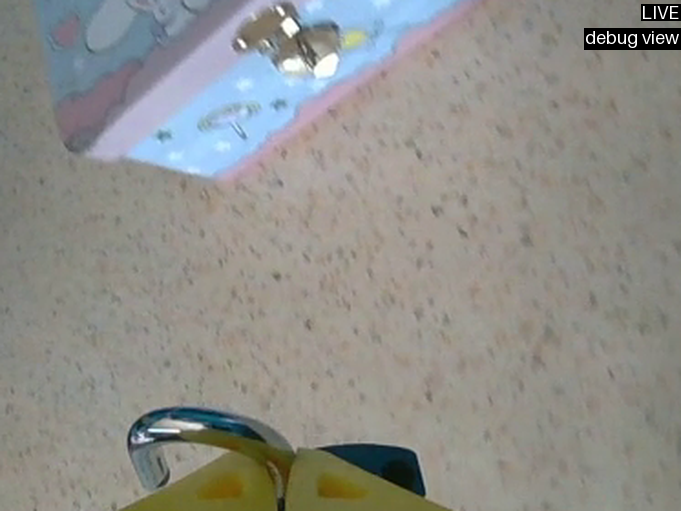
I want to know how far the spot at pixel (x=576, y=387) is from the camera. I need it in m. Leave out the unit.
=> 0.213
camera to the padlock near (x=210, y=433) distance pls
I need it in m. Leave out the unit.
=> 0.091
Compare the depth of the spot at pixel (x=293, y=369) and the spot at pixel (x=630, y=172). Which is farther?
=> spot at pixel (x=293, y=369)
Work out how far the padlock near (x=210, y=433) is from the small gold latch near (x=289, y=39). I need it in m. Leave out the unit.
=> 0.153
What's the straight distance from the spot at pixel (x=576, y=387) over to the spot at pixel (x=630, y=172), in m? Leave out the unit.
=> 0.063
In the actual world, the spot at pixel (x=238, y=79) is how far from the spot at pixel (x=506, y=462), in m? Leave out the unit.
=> 0.145
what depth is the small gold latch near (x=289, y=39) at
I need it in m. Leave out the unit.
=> 0.216
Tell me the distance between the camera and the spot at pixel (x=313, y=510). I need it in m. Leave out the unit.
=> 0.076
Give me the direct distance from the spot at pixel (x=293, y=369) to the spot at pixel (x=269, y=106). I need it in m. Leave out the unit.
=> 0.098
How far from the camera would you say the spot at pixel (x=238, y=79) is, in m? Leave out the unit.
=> 0.229
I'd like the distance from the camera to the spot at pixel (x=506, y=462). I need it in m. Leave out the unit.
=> 0.222
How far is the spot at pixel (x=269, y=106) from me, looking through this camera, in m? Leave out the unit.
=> 0.253
